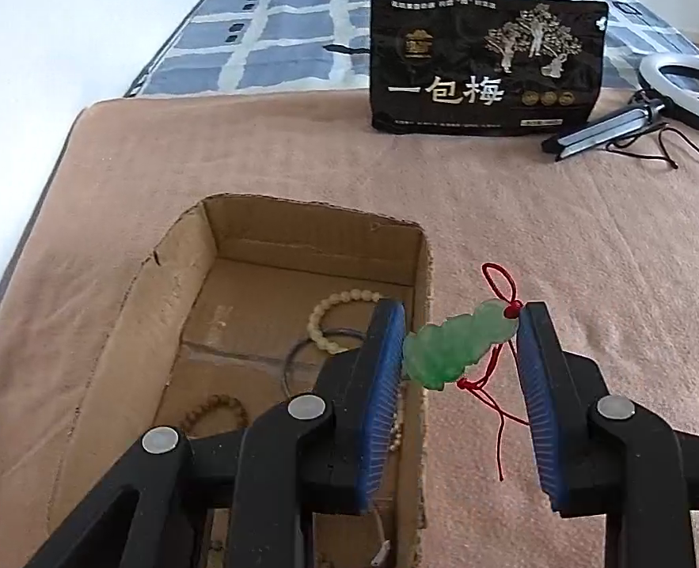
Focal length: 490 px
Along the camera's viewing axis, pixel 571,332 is 32.0 centimeters out.
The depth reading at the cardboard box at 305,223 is 33.1 centimeters.
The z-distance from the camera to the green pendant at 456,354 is 12.3 centimeters.
